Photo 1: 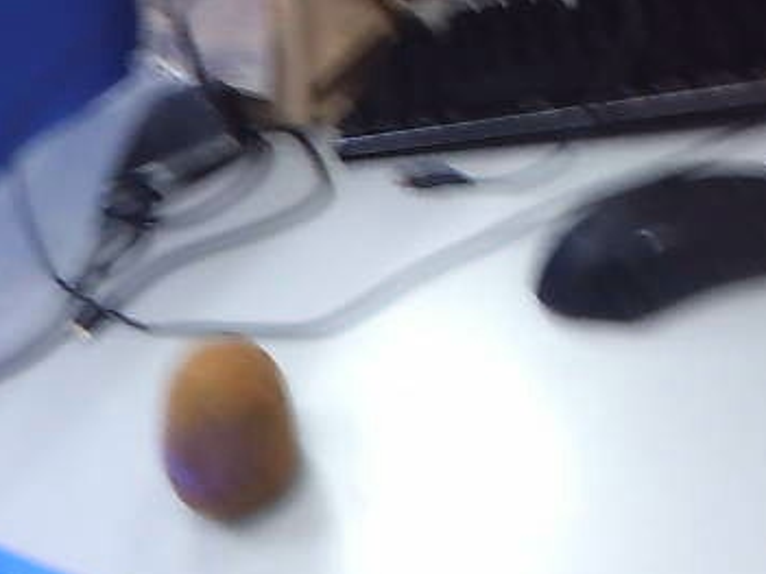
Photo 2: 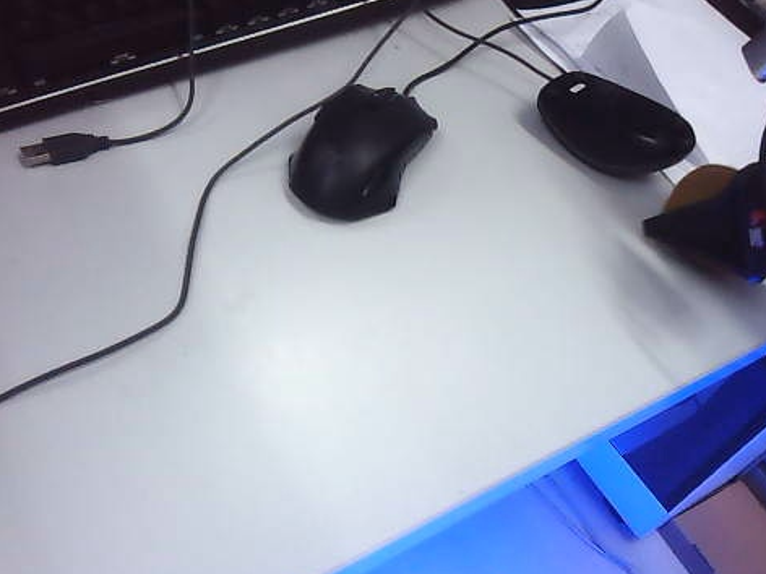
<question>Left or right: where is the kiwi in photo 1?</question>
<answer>left</answer>
